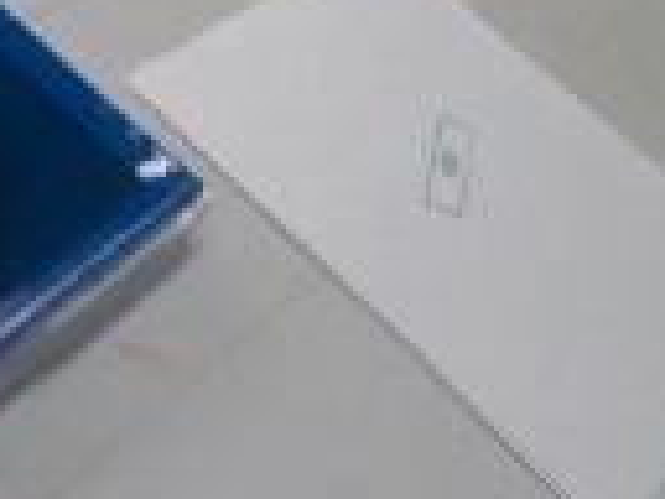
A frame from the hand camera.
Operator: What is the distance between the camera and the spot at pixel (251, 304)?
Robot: 9.7 inches.
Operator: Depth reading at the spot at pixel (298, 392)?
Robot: 9.3 inches.
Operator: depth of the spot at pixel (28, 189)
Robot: 8.7 inches.
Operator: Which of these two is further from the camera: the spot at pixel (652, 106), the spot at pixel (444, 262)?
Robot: The spot at pixel (652, 106).
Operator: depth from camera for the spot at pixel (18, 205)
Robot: 8.5 inches.
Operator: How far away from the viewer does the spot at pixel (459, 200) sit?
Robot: 11.3 inches.
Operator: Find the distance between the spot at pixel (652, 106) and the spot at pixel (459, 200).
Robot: 3.1 inches.
